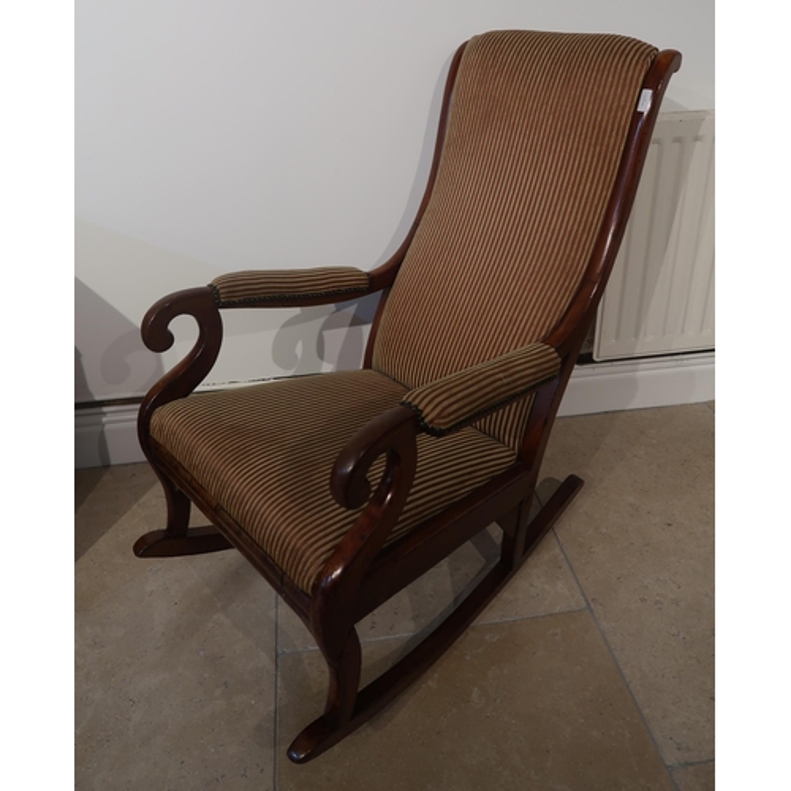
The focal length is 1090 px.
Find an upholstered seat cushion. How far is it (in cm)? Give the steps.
Position in the image: (302, 453)
Opposite edges: (154, 437), (511, 462)
Size in pixels = √((511 - 154)² + (462 - 437)²) = 358 px
Real size ≈ 54.0 cm
Depth = focal length × real size / size in pixels = 1090 × 54.0 / 358 = 164.4 cm
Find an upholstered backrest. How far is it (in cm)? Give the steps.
Position in the image: (511, 204)
Opposite edges: (435, 378), (581, 34)
Size in pixels = √((581 - 435)² + (378 - 34)²) = 374 px
Real size ≈ 60.9 cm
Depth = focal length × real size / size in pixels = 1090 × 60.9 / 374 = 177.5 cm
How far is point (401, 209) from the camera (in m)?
2.083
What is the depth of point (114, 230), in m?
2.021
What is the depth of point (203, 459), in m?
1.632
